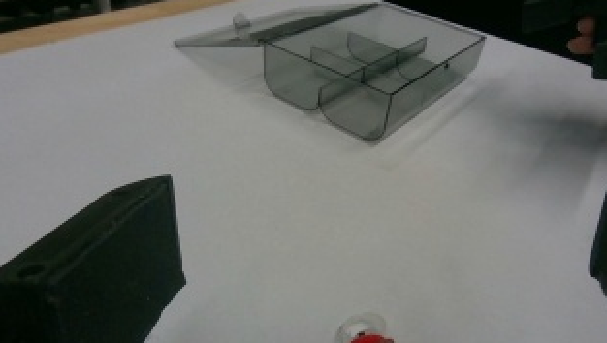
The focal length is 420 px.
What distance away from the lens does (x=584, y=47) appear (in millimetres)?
321

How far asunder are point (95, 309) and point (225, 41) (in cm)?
41.5

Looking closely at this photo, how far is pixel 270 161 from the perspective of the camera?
11.63 inches

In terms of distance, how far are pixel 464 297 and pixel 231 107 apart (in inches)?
9.03

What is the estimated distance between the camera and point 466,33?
40.5cm

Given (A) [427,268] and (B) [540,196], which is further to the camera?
(B) [540,196]

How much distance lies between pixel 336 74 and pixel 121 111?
0.543ft

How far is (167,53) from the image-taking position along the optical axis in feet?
1.382

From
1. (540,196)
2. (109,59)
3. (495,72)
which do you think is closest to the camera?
(540,196)

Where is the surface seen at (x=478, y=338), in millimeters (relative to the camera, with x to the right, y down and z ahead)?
(84, 81, 195)

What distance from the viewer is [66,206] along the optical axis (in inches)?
9.89

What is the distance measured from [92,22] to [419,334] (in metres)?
0.507

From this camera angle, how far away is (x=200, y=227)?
0.244m

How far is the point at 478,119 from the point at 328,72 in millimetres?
145

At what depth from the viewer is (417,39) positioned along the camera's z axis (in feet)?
1.455

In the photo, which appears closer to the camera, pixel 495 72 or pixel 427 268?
pixel 427 268

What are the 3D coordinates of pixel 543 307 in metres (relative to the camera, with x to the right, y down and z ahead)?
(0.127, 0.072, 0.210)

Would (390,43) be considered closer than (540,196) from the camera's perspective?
No

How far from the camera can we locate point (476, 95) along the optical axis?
392 millimetres

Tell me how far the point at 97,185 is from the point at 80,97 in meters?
0.112

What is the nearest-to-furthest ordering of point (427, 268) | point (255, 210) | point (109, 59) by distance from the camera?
1. point (427, 268)
2. point (255, 210)
3. point (109, 59)

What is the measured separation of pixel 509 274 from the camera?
22.5 centimetres

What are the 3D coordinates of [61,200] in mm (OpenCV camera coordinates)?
(-138, 17, 255)
